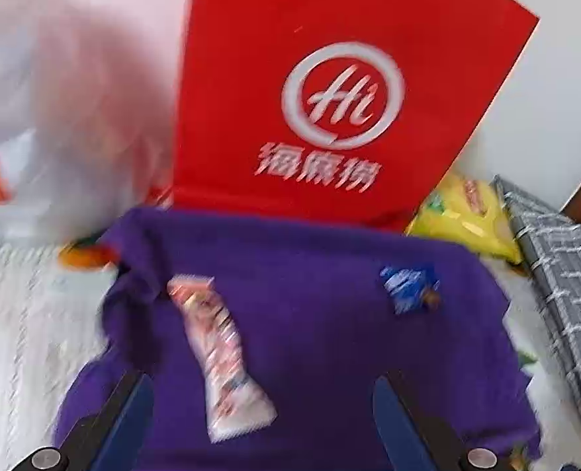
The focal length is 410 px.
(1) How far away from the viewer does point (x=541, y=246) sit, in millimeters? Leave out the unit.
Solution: 411
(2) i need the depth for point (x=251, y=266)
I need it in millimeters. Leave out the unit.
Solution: 338
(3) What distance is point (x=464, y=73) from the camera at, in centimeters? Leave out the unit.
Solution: 25.6
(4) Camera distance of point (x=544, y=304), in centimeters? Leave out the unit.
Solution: 40.8
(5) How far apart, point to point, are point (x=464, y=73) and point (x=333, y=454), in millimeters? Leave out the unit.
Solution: 280
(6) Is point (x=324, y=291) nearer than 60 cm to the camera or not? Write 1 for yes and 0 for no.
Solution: 1
